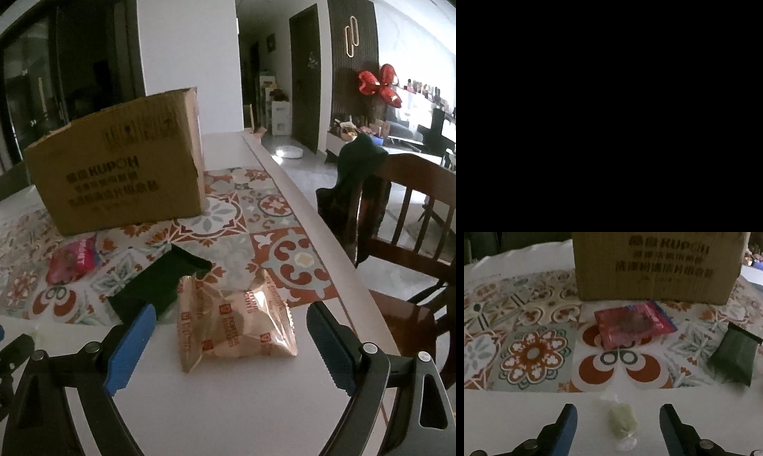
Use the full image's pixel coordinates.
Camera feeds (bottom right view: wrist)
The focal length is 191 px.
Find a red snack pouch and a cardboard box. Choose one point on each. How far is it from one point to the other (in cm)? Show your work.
Red snack pouch: at (632, 325), depth ≈ 19.5 cm
Cardboard box: at (657, 250), depth ≈ 19.9 cm
Difference across the image ≈ 10.0 cm
Depth difference = 19.9 - 19.5 = 0.4 cm
Total distance = √(difference across the image² + depth difference²) = √(10.0² + 0.4²) = 10.0 cm
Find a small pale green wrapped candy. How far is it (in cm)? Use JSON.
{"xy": [622, 421], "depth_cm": 13.6}
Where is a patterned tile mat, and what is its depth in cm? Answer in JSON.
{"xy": [474, 346], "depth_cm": 19.7}
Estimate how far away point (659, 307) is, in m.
0.212
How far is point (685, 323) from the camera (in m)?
0.225
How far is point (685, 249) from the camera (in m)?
0.195
